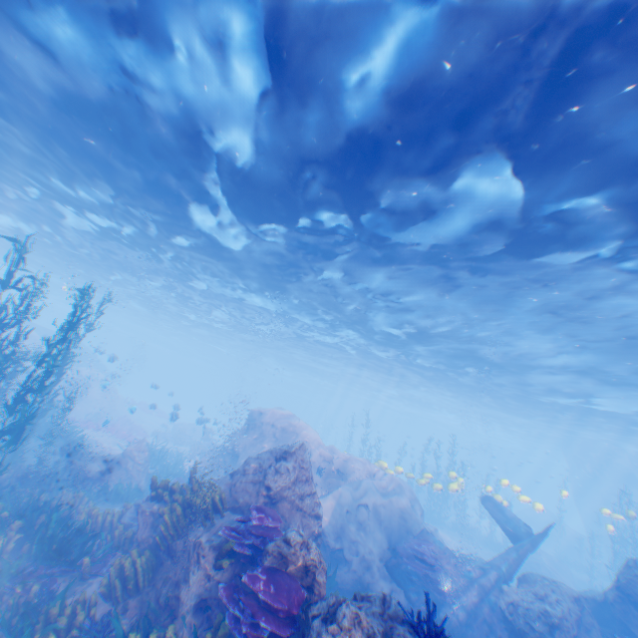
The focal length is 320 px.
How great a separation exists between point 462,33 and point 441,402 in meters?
43.2

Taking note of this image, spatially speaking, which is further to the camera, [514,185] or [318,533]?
[318,533]

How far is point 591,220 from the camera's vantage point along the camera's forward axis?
29.1ft

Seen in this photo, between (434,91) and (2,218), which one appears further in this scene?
(2,218)

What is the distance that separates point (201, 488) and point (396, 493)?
35.3 ft

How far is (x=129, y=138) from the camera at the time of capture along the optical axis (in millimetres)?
11219

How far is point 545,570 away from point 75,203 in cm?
3829

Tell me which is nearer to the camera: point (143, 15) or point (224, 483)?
point (143, 15)

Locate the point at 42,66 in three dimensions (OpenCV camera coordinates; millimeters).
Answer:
(-8116, -7414, 9359)

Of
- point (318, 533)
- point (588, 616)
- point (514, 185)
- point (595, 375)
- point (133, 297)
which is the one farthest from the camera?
point (133, 297)

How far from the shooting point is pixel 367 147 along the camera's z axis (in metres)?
8.73

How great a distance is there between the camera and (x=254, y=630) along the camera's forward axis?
462 cm

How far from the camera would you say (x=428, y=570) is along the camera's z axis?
11.7 m

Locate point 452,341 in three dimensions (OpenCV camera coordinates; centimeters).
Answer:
(862, 145, 2067)

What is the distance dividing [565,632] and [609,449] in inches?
1473

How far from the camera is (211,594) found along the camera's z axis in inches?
248

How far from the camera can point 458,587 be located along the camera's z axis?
11.9 m

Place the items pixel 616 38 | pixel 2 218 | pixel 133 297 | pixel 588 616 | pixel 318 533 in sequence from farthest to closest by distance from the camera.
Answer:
pixel 133 297 > pixel 2 218 > pixel 588 616 > pixel 318 533 > pixel 616 38

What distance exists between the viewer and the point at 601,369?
18000mm

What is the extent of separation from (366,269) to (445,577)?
12.8 m

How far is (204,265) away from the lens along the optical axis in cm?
2078

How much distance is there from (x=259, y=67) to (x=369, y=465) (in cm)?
1795

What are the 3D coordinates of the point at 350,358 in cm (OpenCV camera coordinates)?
(335, 420, 3406)
